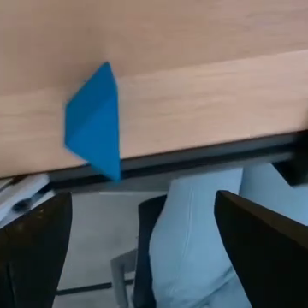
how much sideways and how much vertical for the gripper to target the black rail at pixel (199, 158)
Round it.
right by 0.04 m; up by 0.00 m
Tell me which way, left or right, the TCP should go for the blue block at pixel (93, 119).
left
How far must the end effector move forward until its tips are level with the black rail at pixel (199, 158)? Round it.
0.05 m
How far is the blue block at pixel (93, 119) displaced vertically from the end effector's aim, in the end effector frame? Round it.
up by 0.03 m
